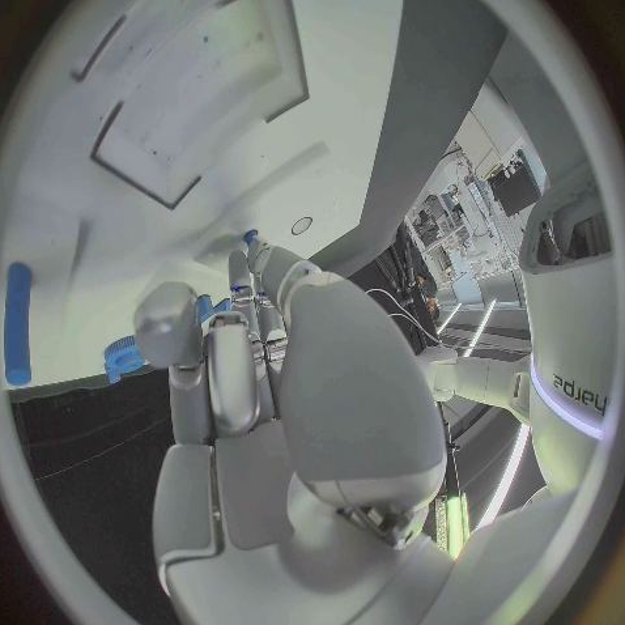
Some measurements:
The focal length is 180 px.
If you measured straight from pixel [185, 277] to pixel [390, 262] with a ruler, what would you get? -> 706 millimetres
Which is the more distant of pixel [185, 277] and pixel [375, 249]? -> Farther: pixel [375, 249]
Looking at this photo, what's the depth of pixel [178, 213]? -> Roughly 76 millimetres from the viewpoint.
